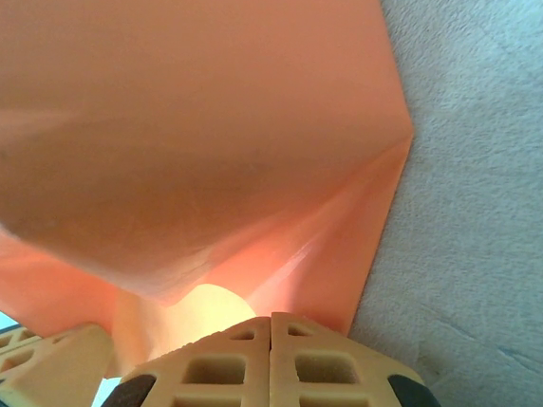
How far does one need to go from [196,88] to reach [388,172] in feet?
0.128

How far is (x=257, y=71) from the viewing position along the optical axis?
0.212 ft

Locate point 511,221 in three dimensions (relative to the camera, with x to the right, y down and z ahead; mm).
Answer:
(39, 3, 61)

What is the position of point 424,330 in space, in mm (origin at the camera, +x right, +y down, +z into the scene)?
(31, 25, 75)

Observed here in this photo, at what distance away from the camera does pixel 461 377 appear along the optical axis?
0.232 ft

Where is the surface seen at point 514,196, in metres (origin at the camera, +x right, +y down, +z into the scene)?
(0.039, -0.001, 0.060)

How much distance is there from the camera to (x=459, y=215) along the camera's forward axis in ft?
0.218

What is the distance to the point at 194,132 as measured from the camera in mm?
64

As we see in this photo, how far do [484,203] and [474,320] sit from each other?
0.071 feet

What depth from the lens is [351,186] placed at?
3.01 inches

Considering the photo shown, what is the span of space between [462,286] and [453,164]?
0.073ft

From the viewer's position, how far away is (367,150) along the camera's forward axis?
71 millimetres

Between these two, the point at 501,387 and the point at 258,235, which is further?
the point at 258,235

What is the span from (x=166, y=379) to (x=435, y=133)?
64 mm

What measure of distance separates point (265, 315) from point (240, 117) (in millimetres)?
63

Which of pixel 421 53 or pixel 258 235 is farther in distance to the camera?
pixel 258 235

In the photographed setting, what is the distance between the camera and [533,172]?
57 millimetres

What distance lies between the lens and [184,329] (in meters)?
0.149

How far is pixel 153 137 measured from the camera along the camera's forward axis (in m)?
0.063

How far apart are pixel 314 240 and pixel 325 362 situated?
2.6 cm
